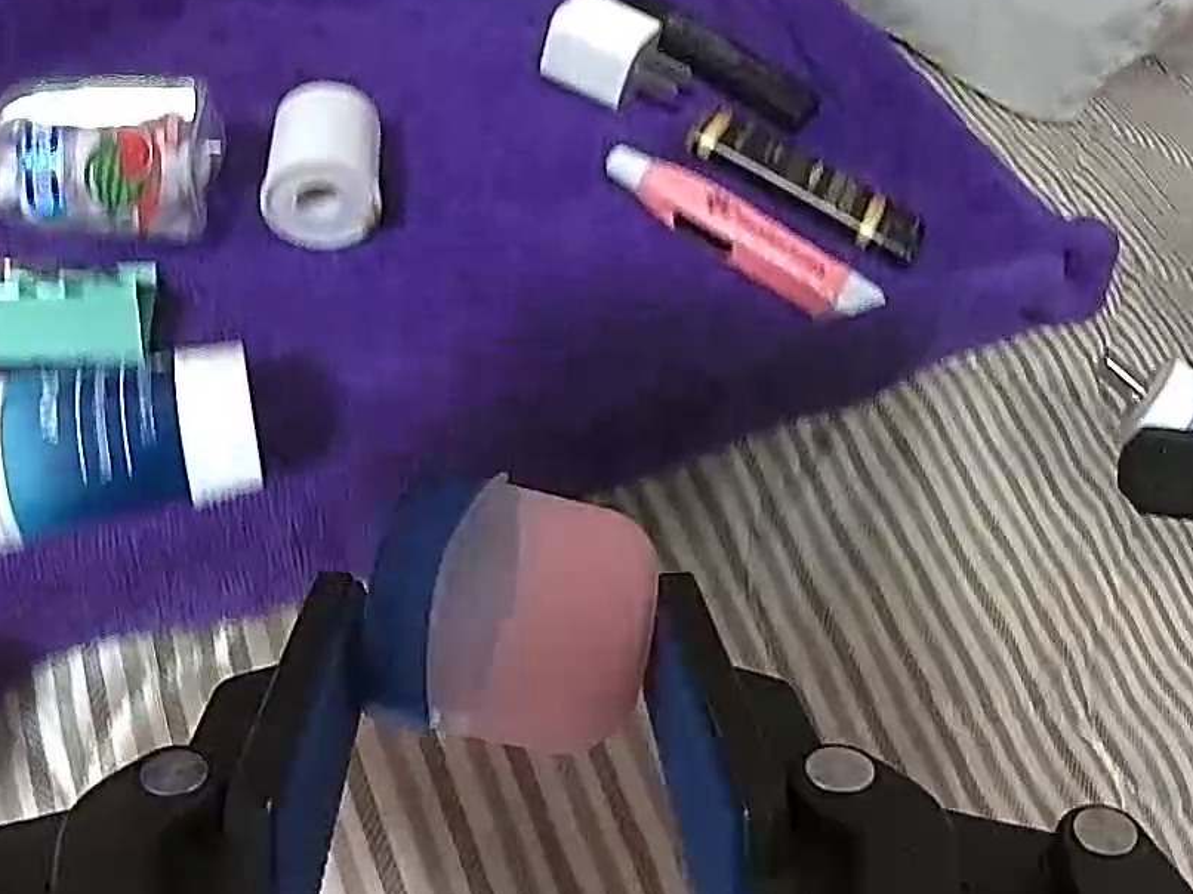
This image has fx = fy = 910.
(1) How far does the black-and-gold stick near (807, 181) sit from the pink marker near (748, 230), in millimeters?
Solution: ~37 mm
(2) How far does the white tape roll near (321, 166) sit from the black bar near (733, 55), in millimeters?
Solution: ~158 mm
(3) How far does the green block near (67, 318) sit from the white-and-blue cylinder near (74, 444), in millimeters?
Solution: ~49 mm
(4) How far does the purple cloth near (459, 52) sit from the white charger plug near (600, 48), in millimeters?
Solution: ~49 mm
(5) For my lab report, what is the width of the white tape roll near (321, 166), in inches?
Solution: ~1.1 in
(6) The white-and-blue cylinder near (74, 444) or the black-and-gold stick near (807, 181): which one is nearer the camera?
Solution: The white-and-blue cylinder
